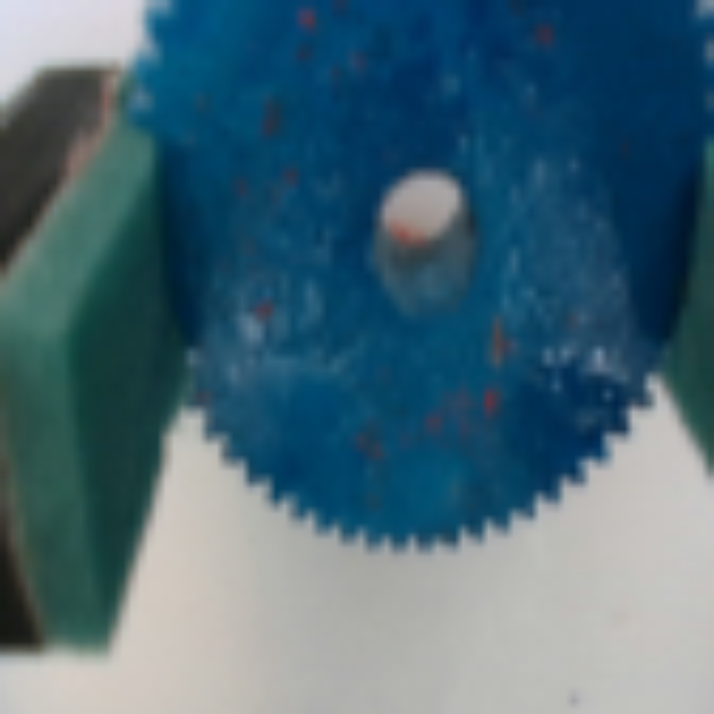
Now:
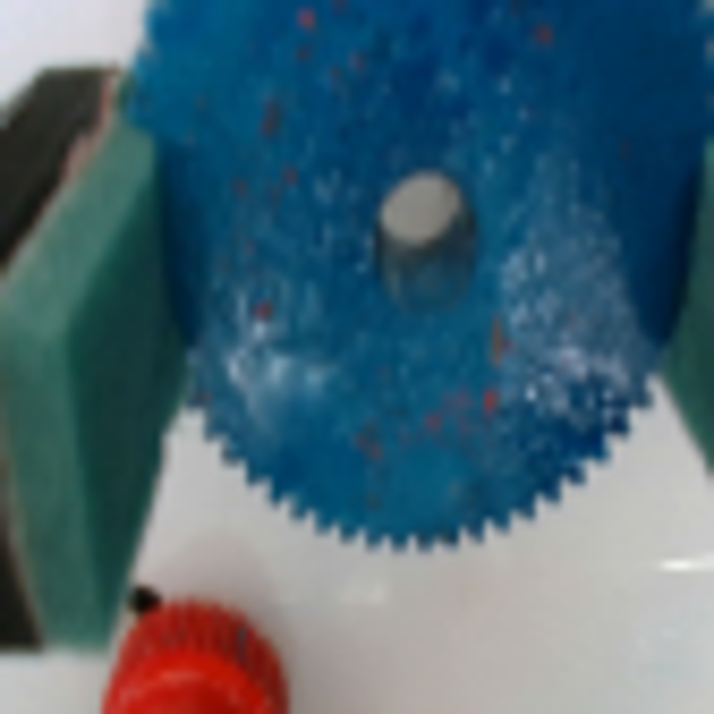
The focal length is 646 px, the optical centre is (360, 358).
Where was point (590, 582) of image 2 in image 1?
[624, 621]
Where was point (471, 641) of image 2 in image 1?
[516, 681]
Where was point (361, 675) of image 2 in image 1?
out of view
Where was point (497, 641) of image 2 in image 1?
[539, 680]
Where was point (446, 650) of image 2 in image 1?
[493, 690]
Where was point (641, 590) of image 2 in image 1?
[669, 625]
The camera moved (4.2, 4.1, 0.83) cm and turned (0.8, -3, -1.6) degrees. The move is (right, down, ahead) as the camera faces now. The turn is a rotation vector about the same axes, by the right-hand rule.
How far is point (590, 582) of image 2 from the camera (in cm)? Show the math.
In image 1: (624, 621)
Lens distortion: too large to triangulate
Depth by eye: about 31.6 cm
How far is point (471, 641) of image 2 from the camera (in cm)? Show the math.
In image 1: (516, 681)
Lens distortion: too large to triangulate
Depth by eye: about 32.1 cm
